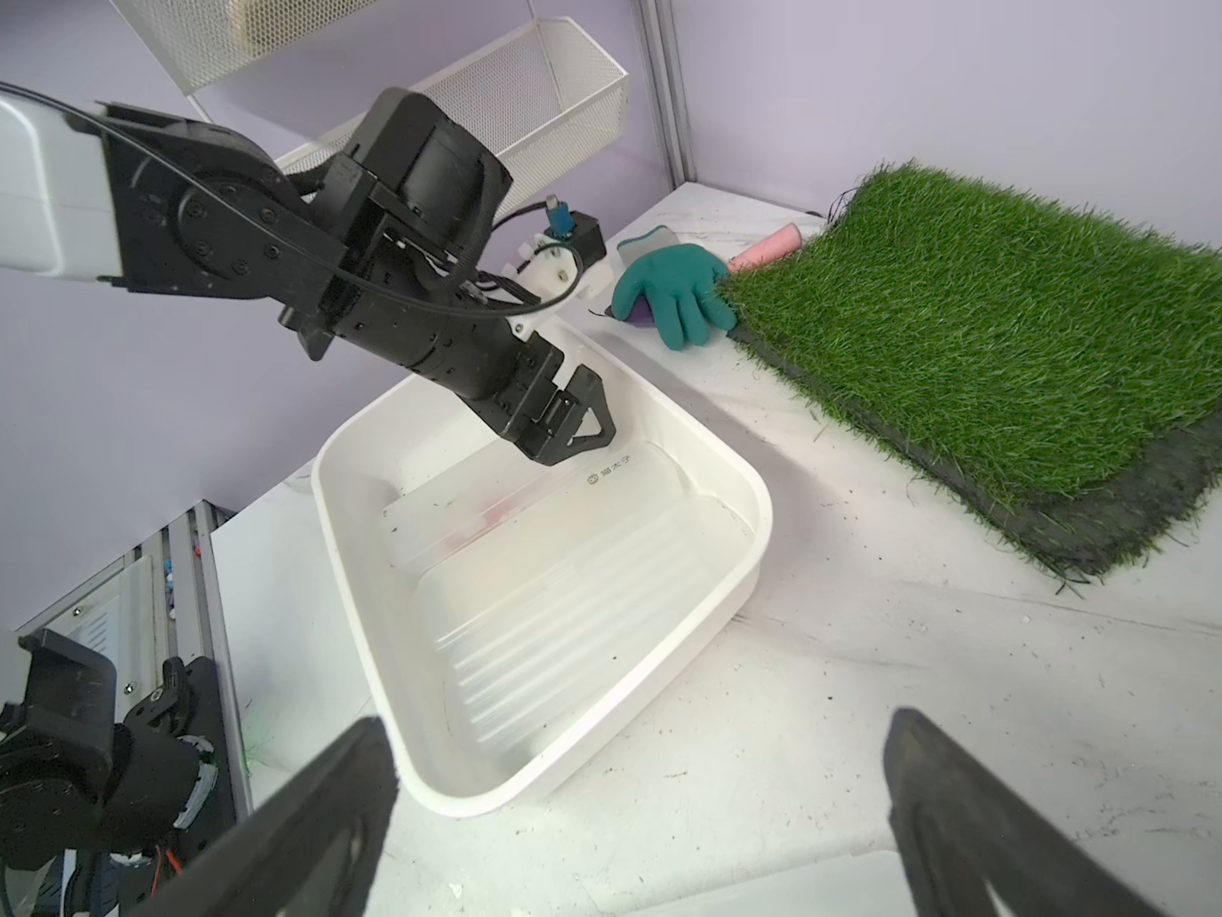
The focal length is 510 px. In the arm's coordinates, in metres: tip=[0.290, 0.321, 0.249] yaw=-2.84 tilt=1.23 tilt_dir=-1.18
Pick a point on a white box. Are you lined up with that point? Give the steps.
White box: pixel (765, 507)
Going straight down, the gripper lands at: (743, 884)
Error right in the image ≈ 0.041 m
Error up in the image ≈ 0.153 m
Image right, in the arm's axes = (cos(yaw), sin(yaw)) = (cos(-2.84), sin(-2.84)) = (-0.955, -0.297)
Image up, in the arm's axes = (-sin(yaw), cos(yaw)) = (0.297, -0.955)
Move = error right × image right + error up × image up = 0.041 × (-0.955, -0.297) + 0.153 × (0.297, -0.955) = (0.006, -0.158) m
Target = tip + move = (0.290, 0.321) + (0.006, -0.158) = (0.296, 0.163) m
Distance to move = √(0.006² + (-0.158)²) = 0.158 m
Lined up (within 0.02 m)? 0.158 ≥ 0.02, so no
